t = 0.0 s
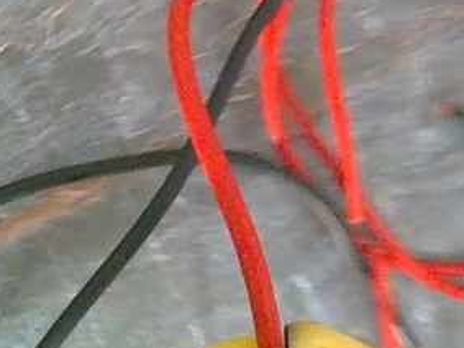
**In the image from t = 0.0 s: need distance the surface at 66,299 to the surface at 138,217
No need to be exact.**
2 centimetres

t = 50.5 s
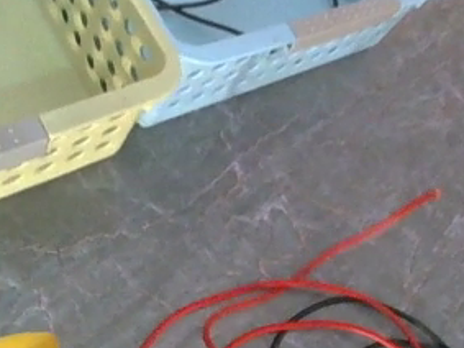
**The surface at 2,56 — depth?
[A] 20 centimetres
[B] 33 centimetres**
[B] 33 centimetres

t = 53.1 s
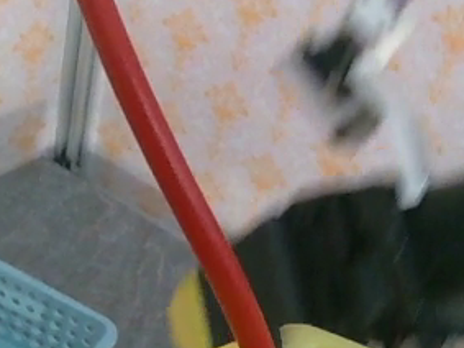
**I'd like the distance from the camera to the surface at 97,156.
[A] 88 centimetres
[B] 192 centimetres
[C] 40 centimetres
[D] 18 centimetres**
[A] 88 centimetres

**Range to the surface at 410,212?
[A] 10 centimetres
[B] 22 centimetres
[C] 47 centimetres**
[B] 22 centimetres

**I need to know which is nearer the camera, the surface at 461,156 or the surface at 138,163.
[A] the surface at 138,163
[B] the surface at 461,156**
[B] the surface at 461,156

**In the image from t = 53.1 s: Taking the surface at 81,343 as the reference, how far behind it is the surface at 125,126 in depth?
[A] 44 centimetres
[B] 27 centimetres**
[B] 27 centimetres

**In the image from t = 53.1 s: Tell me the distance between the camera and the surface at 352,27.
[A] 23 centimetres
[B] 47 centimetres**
[A] 23 centimetres

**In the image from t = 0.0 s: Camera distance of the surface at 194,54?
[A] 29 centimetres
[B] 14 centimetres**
[B] 14 centimetres

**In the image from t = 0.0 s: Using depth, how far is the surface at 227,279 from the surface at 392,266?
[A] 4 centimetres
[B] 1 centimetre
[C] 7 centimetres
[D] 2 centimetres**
[A] 4 centimetres

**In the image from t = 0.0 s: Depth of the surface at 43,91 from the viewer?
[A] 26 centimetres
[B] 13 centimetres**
[B] 13 centimetres

